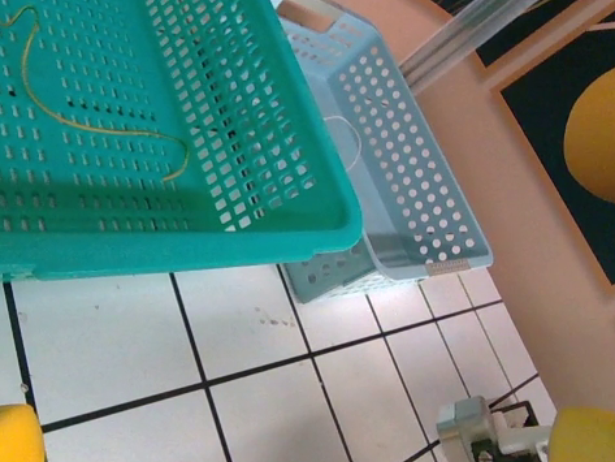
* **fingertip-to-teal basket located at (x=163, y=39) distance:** 0.379 meters.
